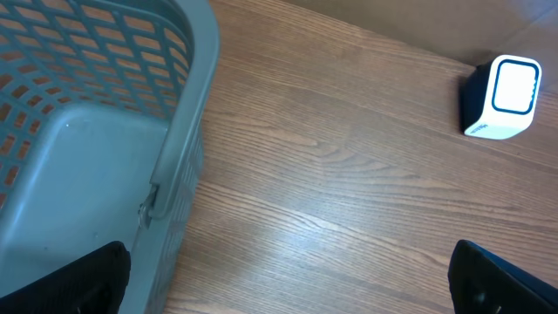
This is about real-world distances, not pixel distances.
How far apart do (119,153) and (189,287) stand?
22.0cm

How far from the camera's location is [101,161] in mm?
409

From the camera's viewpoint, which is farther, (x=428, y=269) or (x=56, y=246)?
(x=428, y=269)

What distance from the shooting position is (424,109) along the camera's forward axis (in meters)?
0.520

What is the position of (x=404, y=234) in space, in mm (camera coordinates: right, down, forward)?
(204, 124, 459)

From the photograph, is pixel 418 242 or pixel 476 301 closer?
pixel 476 301

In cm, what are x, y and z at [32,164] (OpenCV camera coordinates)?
(-34.4, 0.9, 38.9)

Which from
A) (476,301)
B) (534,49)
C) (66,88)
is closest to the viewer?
(476,301)

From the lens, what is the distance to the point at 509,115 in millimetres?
461

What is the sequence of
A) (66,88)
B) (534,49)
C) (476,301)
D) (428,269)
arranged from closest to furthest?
1. (476,301)
2. (66,88)
3. (428,269)
4. (534,49)

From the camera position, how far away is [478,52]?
1.728 feet

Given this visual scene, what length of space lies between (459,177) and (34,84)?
0.649m

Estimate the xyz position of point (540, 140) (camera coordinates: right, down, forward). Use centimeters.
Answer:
(49.3, -3.2, 53.0)

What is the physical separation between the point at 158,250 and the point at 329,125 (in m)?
0.372

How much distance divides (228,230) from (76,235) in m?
0.206

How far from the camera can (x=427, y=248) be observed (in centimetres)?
45.8

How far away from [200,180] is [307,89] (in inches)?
9.54

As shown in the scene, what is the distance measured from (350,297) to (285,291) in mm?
100

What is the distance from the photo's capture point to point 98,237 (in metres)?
0.384

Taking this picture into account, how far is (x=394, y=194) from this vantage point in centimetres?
47.3

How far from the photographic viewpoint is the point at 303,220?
17.62 inches

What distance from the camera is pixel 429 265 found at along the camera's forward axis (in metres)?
0.451
